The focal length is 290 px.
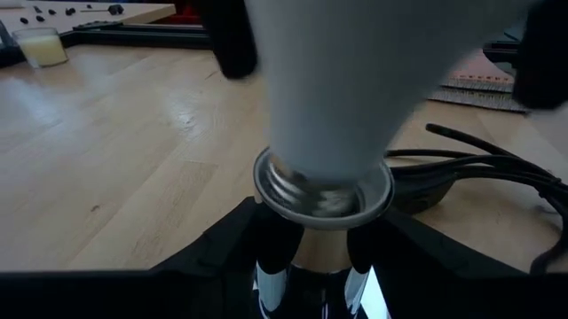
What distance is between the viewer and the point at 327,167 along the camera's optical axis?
7.2 cm

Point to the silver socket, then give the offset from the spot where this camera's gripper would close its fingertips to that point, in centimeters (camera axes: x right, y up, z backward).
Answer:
(266,182), offset (-1.6, 1.3, 2.6)

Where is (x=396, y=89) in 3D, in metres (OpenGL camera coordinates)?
(0.020, 0.013, -0.053)

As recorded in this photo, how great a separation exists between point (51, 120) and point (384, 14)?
33.6cm

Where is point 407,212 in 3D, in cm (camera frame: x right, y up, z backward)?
(7.6, -3.2, -17.9)

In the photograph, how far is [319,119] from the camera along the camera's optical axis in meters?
0.060

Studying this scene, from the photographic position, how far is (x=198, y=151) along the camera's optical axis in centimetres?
23.5

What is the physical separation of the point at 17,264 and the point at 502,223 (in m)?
0.277

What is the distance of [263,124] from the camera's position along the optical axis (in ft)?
0.888

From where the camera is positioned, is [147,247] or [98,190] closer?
[147,247]

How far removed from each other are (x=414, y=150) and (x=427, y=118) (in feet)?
0.248

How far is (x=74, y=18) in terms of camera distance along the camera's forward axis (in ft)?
2.202

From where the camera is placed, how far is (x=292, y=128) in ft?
0.214

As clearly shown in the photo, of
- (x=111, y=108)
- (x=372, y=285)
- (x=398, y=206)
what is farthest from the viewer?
(x=111, y=108)

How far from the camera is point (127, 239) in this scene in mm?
164

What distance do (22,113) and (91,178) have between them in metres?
0.158

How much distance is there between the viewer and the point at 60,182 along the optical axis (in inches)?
7.97

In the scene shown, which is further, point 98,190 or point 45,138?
point 45,138
